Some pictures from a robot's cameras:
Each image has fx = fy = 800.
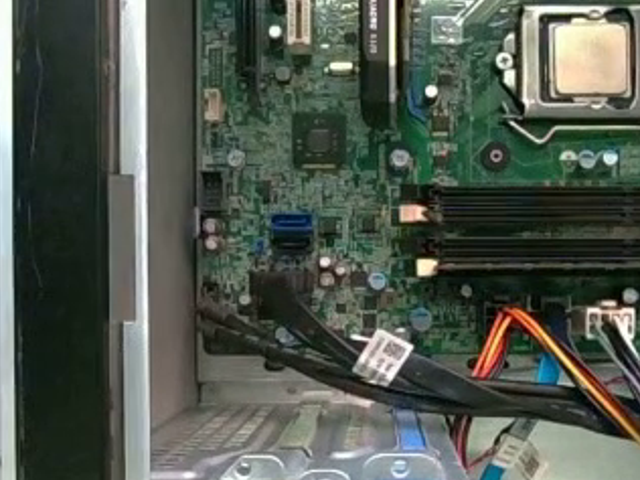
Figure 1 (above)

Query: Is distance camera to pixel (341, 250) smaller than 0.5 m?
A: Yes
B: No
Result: A
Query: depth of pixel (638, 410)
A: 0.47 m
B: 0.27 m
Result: B
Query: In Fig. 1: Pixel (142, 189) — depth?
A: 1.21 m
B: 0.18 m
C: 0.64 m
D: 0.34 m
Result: B
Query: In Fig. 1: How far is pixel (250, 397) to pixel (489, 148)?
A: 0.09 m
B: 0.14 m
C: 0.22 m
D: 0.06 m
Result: B
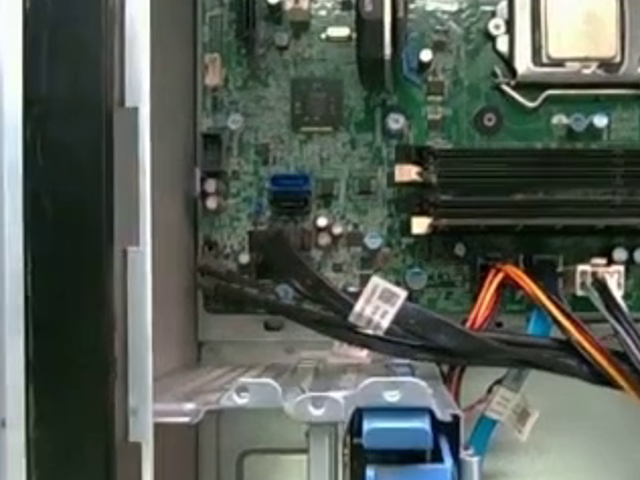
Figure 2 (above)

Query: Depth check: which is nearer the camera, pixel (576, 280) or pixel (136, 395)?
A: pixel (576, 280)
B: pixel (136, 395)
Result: B
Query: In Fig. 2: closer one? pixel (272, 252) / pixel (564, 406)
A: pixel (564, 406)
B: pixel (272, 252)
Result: B
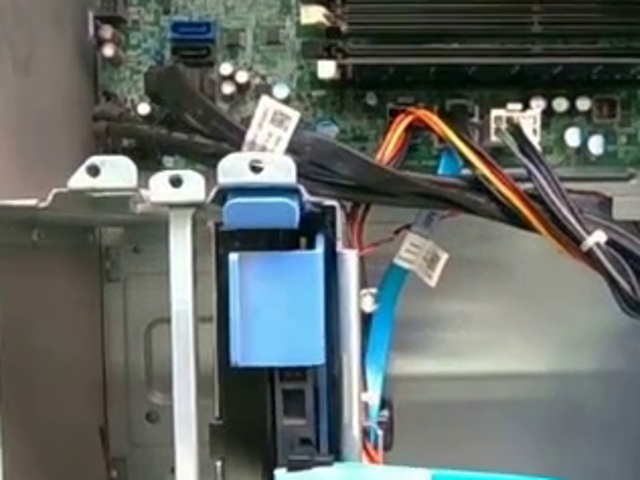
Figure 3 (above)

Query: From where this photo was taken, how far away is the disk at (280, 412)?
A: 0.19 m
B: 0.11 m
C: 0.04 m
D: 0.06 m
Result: A
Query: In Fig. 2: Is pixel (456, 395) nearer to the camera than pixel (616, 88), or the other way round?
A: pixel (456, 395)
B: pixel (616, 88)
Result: A
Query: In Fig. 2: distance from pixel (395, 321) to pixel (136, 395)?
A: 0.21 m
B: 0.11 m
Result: B
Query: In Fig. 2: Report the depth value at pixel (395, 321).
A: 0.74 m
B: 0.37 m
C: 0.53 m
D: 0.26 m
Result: D
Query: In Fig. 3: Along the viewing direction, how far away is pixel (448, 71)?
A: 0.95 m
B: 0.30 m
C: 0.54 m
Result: B
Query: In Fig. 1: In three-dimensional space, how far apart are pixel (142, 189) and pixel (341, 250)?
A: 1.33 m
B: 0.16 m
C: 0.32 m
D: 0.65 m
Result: B
